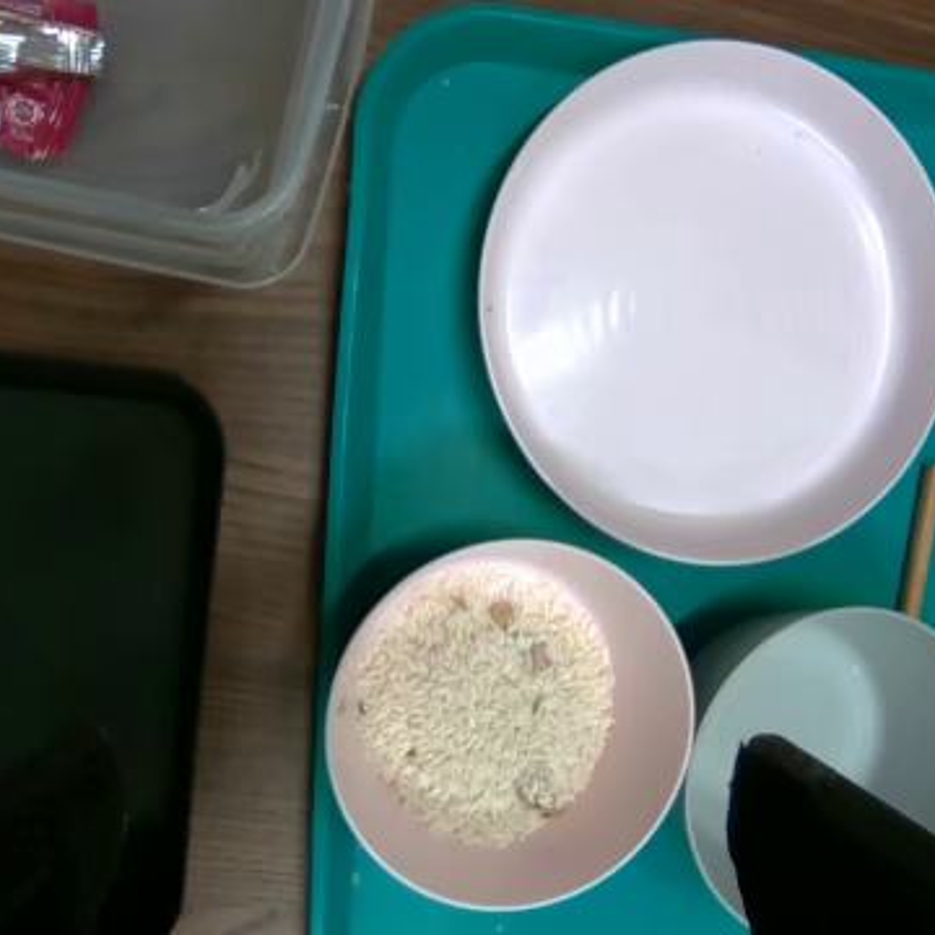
fingertip-to-rice distance (mm): 204
